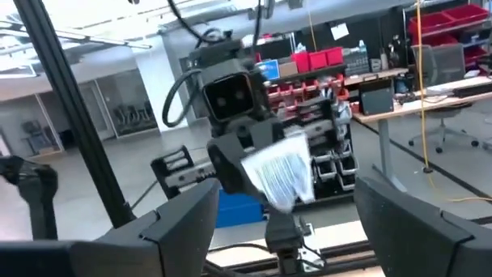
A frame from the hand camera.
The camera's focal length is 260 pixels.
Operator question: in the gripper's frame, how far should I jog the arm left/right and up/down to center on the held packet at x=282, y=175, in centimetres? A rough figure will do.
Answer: Move 1 cm right and 3 cm down.
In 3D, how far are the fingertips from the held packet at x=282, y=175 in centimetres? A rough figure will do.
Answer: Close to 8 cm.
